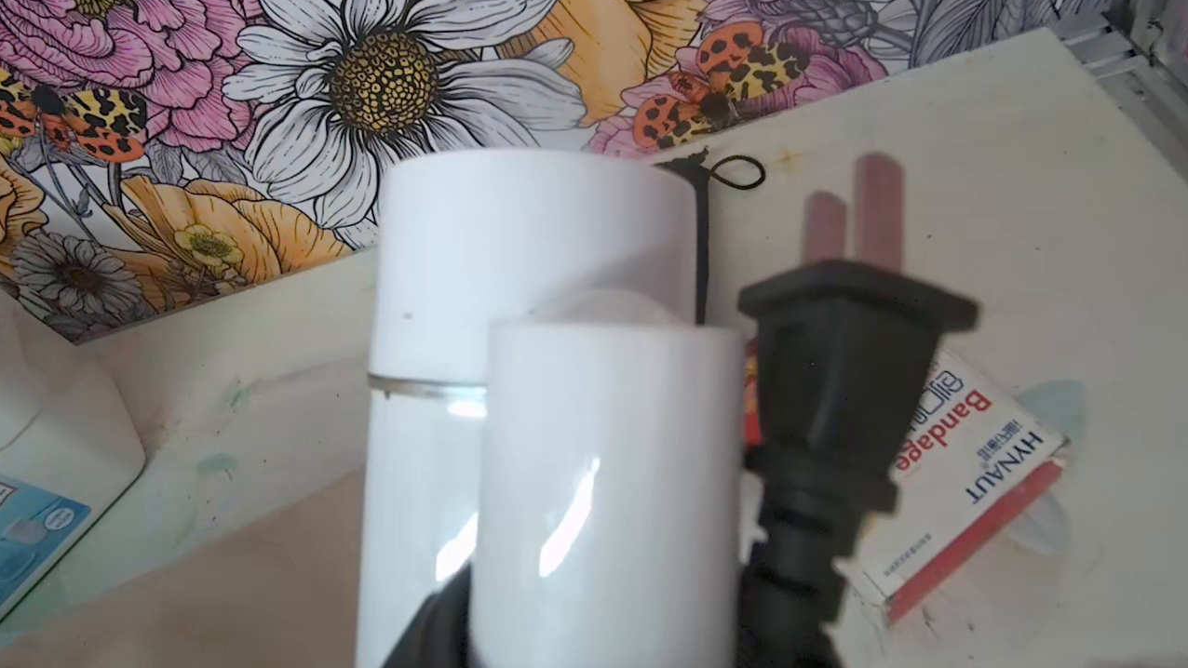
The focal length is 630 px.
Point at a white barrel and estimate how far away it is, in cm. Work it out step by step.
Pixel: (605, 559)
Opposite edges: (477, 546), (737, 554)
Span in the image = sqrt((737 - 477)**2 + (554 - 546)**2) = 260 px
Physical span ~ 3.0 cm
Depth = focal length * physical span / span in the image = 630 * 3.0 / 260 = 7.3 cm
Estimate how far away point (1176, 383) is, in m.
0.304
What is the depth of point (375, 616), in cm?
9.1
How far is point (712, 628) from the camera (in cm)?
7.0
